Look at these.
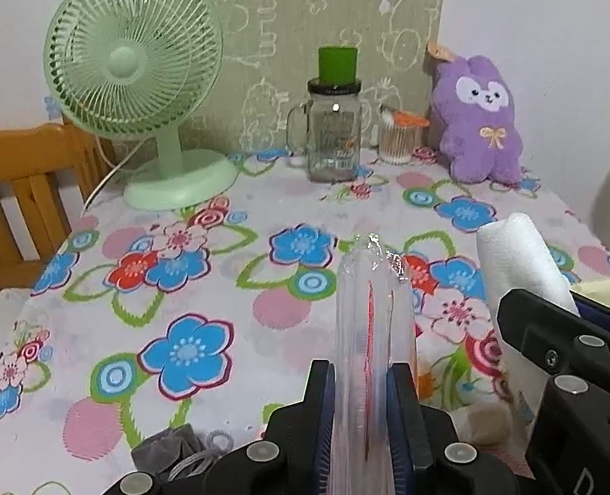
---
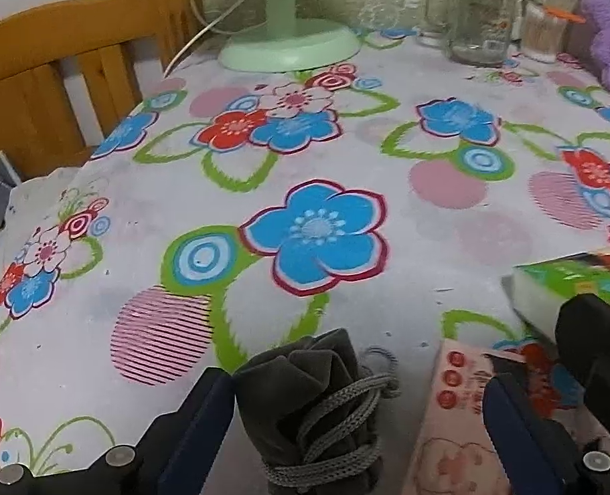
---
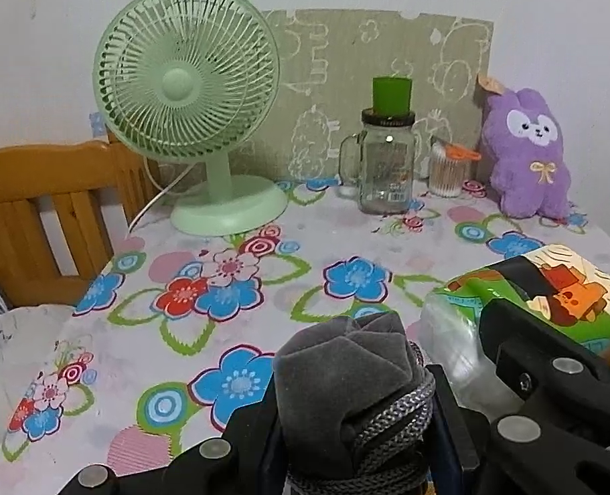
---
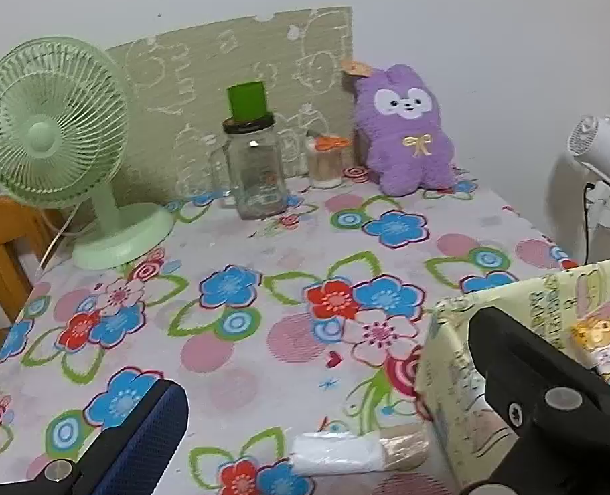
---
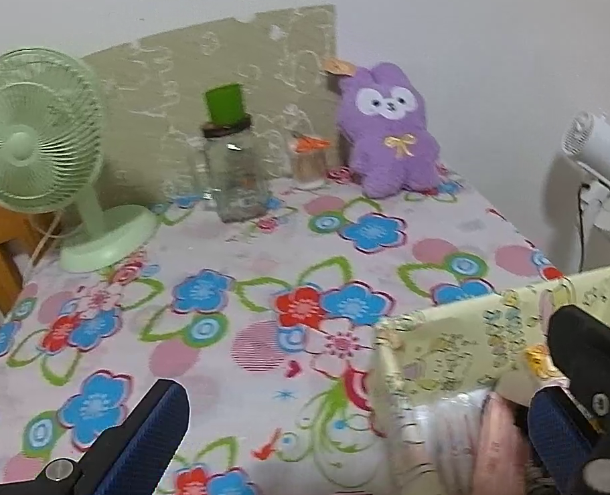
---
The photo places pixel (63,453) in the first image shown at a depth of 24.4 centimeters.
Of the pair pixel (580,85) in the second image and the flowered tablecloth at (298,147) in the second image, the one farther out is pixel (580,85) in the second image.
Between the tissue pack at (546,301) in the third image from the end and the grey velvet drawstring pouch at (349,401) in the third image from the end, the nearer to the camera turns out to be the grey velvet drawstring pouch.
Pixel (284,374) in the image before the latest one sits 33.5 centimeters from the camera.
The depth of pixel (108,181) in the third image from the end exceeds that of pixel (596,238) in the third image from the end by 16.9 centimeters.
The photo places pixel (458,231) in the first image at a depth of 46.3 centimeters.
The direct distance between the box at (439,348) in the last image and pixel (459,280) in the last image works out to 17.9 centimeters.
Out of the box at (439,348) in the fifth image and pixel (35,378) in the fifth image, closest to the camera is the box at (439,348) in the fifth image.
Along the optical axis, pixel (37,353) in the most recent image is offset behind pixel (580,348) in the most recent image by 31.7 centimeters.
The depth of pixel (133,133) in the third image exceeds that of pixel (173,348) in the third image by 7.6 centimeters.
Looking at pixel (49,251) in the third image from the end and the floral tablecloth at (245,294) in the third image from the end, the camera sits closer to the floral tablecloth at (245,294) in the third image from the end.
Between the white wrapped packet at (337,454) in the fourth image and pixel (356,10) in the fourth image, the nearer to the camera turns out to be the white wrapped packet at (337,454) in the fourth image.
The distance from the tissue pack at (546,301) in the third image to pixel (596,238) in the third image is 50.0 centimeters.
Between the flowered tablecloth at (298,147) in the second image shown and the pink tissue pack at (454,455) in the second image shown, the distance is 23.5 centimeters.
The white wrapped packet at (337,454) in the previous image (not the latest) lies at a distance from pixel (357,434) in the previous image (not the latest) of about 3.5 centimeters.
